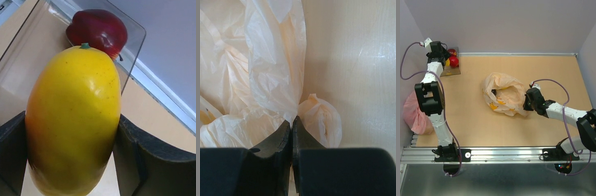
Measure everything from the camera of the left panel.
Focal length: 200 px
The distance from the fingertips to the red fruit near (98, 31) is 166 mm.
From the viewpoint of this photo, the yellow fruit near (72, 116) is 104 mm away.
